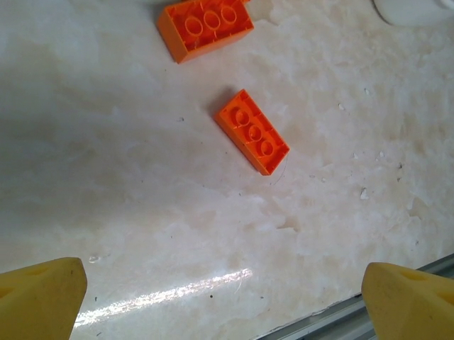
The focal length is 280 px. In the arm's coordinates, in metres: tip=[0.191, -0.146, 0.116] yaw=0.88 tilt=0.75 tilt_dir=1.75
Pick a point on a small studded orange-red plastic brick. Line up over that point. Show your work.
Small studded orange-red plastic brick: pixel (242, 120)
Spot straight below the gripper: (142, 236)
Error right in the picture ≈ 0.071 m
Error up in the picture ≈ 0.086 m
Picture right, in the arm's axes = (cos(yaw), sin(yaw)) = (cos(0.88), sin(0.88)) = (0.637, 0.771)
Picture up, in the arm's axes = (-sin(yaw), cos(yaw)) = (-0.771, 0.637)
Move = error right * picture right + error up * picture up = 0.071 * (0.637, 0.771) + 0.086 * (-0.771, 0.637) = (-0.021, 0.110) m
Goal = tip + move = (0.191, -0.146) + (-0.021, 0.110) = (0.170, -0.036) m
Distance to move = sqrt((-0.021)^2 + 0.110^2) = 0.112 m
Lined up to begin with (within 0.02 m)? 0.112 >= 0.02, so no
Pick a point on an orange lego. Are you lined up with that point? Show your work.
Orange lego: pixel (194, 27)
Spot straight below the gripper: (142, 236)
Error right in the picture ≈ 0.025 m
Error up in the picture ≈ 0.141 m
Picture right, in the arm's axes = (cos(yaw), sin(yaw)) = (cos(0.88), sin(0.88)) = (0.637, 0.771)
Picture up, in the arm's axes = (-sin(yaw), cos(yaw)) = (-0.771, 0.637)
Move = error right * picture right + error up * picture up = 0.025 * (0.637, 0.771) + 0.141 * (-0.771, 0.637) = (-0.093, 0.109) m
Goal = tip + move = (0.191, -0.146) + (-0.093, 0.109) = (0.098, -0.037) m
Distance to move = sqrt((-0.093)^2 + 0.109^2) = 0.143 m
Lined up (within 0.02 m)? 0.143 >= 0.02, so no
